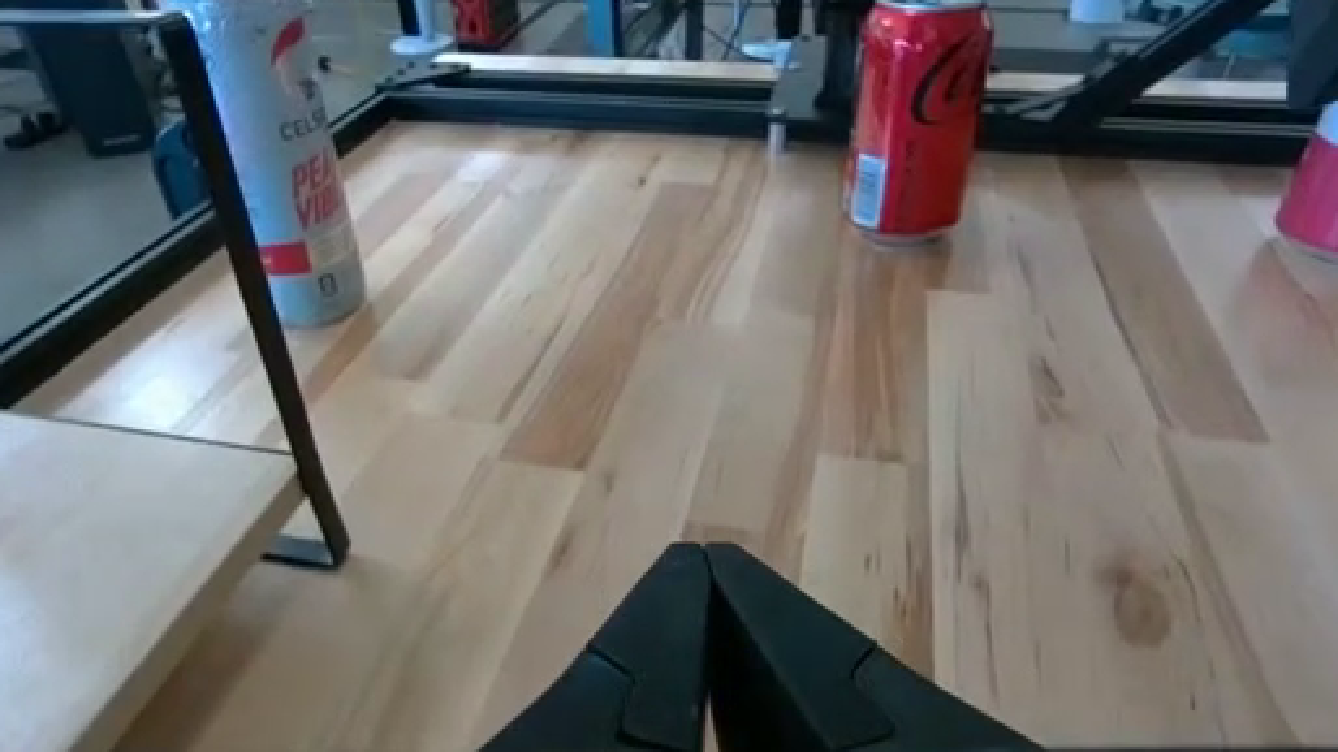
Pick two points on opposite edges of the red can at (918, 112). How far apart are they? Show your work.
Physical span ≈ 6.1 cm
Edge pixels: (858, 106), (977, 118)
Span in pixels = √((977 - 858)² + (118 - 106)²) = 120 px
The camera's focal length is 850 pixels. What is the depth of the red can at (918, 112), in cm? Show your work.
Distance = focal length × physical span / span in pixels = 850 × 6.1 / 120 = 43.2 cm
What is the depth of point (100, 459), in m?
0.28
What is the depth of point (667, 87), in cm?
66.7
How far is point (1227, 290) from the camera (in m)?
0.43
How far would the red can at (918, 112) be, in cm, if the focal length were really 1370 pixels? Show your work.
Distance = focal length × physical span / span in pixels = 1370 × 6.1 / 120 = 69.6 cm
